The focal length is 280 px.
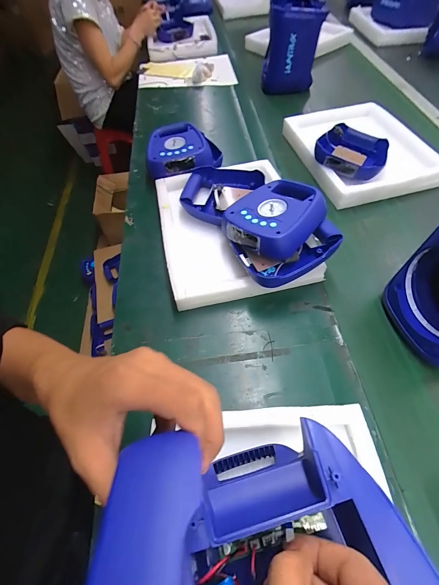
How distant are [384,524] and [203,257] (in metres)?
0.456

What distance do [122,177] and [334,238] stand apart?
1.338 meters

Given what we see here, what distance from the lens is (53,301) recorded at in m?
1.471

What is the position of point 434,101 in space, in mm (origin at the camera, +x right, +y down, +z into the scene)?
(941, -840, 1225)

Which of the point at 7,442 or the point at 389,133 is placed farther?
the point at 389,133

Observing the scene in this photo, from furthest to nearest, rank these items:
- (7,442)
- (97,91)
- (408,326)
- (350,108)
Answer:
(97,91)
(350,108)
(408,326)
(7,442)

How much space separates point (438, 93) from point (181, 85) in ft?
3.583

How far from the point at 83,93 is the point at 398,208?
1.382m

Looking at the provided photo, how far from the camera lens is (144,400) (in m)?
0.174

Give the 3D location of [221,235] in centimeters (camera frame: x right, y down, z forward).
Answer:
(0.4, -12.3, 59.6)

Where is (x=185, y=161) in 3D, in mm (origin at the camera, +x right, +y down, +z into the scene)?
(-79, -310, 658)

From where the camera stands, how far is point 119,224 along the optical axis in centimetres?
135.6

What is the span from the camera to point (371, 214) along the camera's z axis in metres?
0.679

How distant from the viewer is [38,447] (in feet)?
0.942

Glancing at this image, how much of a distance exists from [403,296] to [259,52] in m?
1.296

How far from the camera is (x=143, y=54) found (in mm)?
1152

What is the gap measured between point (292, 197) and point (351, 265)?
23.3 cm

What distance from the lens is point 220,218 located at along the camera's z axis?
0.571 m

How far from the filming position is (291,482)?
201 mm

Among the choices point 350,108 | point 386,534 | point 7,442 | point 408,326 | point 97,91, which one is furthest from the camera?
point 97,91

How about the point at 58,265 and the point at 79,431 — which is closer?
the point at 79,431

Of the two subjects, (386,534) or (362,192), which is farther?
(362,192)

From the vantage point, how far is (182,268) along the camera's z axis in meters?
0.530
